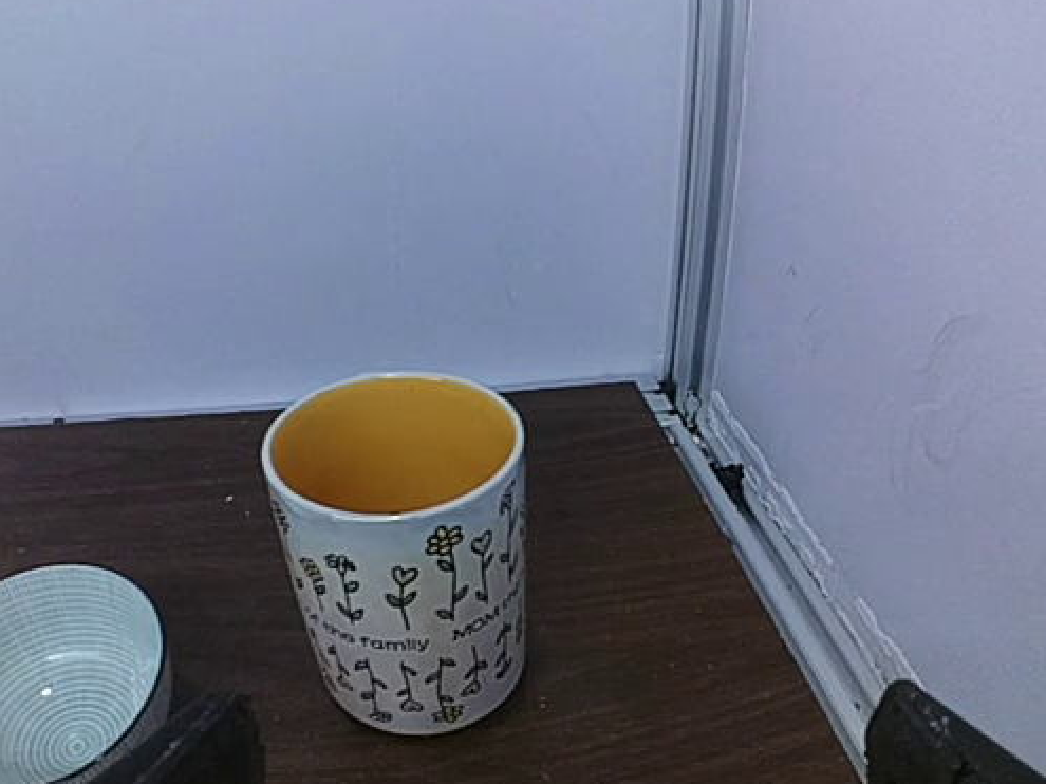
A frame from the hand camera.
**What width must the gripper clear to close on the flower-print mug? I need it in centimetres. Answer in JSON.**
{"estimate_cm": 7.9}

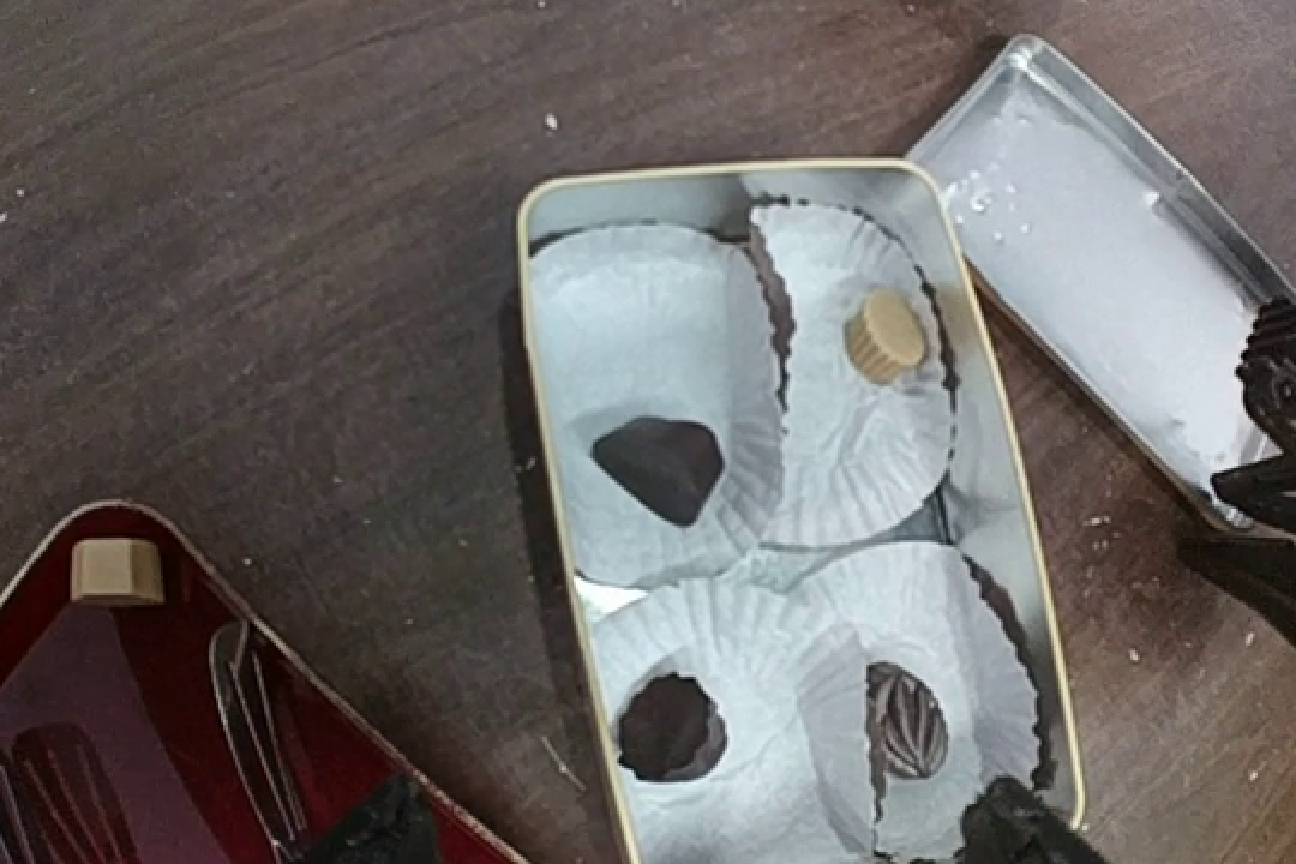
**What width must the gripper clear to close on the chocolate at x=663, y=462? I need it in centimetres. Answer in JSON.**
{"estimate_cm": 2.8}

